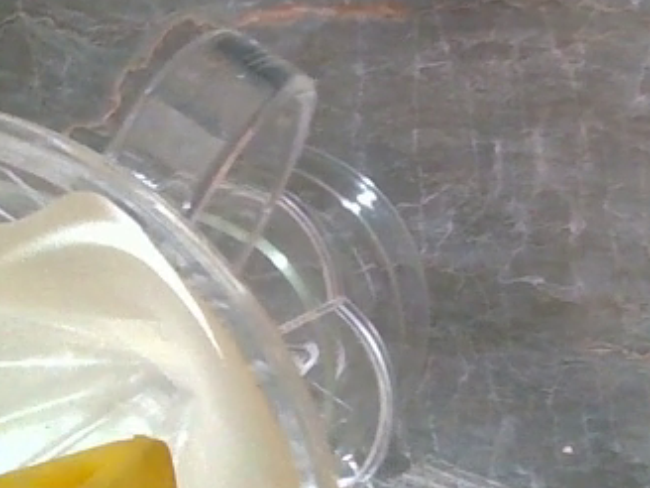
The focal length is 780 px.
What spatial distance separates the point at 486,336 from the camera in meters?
0.251

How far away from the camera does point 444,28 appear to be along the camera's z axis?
0.244 metres

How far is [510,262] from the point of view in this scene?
0.248 m

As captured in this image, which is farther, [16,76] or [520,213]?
[16,76]

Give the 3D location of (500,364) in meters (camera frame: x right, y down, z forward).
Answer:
(0.057, 0.039, 0.252)

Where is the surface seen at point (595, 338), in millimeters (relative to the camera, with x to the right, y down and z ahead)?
(88, 31, 245)

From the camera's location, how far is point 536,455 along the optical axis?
0.252m

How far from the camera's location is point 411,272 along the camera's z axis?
0.254 metres

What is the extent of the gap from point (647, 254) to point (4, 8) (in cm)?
22.8

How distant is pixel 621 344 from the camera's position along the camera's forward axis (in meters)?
0.243

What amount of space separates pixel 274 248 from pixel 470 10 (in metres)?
0.101

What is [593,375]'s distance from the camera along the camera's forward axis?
24.6cm

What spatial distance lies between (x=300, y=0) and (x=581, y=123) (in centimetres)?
10.0

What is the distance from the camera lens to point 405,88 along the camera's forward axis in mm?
248

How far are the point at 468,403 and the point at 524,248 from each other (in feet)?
0.177

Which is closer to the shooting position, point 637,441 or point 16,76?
point 637,441

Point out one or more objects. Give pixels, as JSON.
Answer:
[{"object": "dripper", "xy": [290, 453]}]
